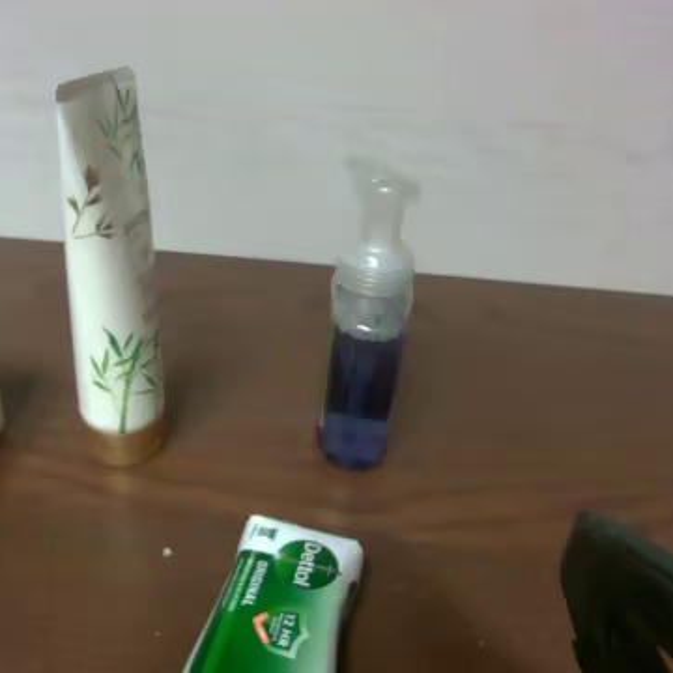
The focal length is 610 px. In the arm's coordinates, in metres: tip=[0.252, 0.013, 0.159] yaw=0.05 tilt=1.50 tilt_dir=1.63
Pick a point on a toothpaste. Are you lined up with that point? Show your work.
Toothpaste: pixel (286, 599)
Spot straight below the gripper: below the image
Gap right in the image ~ 0.011 m
Gap up in the image ~ 0.099 m
Image right, in the arm's axes = (cos(yaw), sin(yaw)) = (cos(0.05), sin(0.05)) = (0.999, 0.050)
Image up, in the arm's axes = (-sin(yaw), cos(yaw)) = (-0.050, 0.999)
Move = gap right * image right + gap up * image up = 0.011 * (0.999, 0.050) + 0.099 * (-0.050, 0.999) = (0.006, 0.099) m
New position = tip + move = (0.252, 0.013) + (0.006, 0.099) = (0.258, 0.112) m
Distance to move = sqrt(0.006**2 + 0.099**2) = 0.099 m
Lined up (within 0.02 m)? 0.099 >= 0.02, so no
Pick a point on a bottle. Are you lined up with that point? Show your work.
Bottle: pixel (372, 273)
Spot straight below the gripper: below the image
Gap right in the image ~ 0.055 m
Gap up in the image ~ 0.225 m
Image right, in the arm's axes = (cos(yaw), sin(yaw)) = (cos(0.05), sin(0.05)) = (0.999, 0.050)
Image up, in the arm's axes = (-sin(yaw), cos(yaw)) = (-0.050, 0.999)
Move = gap right * image right + gap up * image up = 0.055 * (0.999, 0.050) + 0.225 * (-0.050, 0.999) = (0.044, 0.228) m
New position = tip + move = (0.252, 0.013) + (0.044, 0.228) = (0.296, 0.241) m
Distance to move = sqrt(0.044**2 + 0.228**2) = 0.232 m
Lined up (within 0.02 m)? 0.232 >= 0.02, so no
